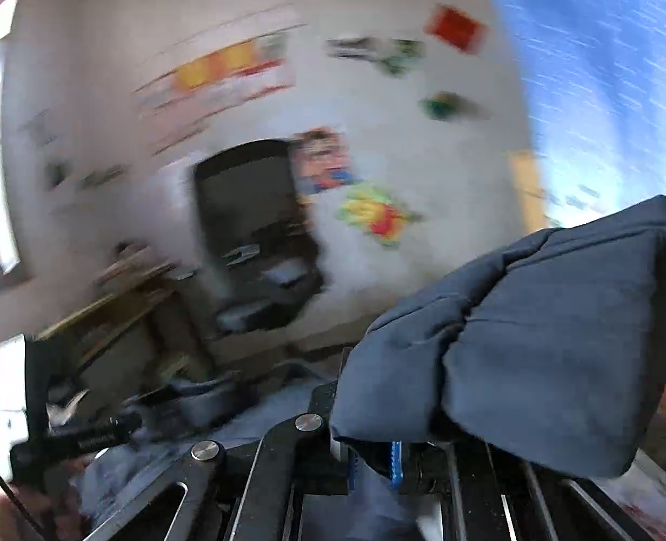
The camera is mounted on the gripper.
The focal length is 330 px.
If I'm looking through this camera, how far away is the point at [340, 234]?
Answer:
1877 mm
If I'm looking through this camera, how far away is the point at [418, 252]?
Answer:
1893 mm
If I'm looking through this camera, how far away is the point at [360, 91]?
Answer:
1715 mm
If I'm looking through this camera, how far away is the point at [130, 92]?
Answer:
1674 mm
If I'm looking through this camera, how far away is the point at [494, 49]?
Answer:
1624 mm
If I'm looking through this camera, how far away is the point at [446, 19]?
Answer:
1593 mm
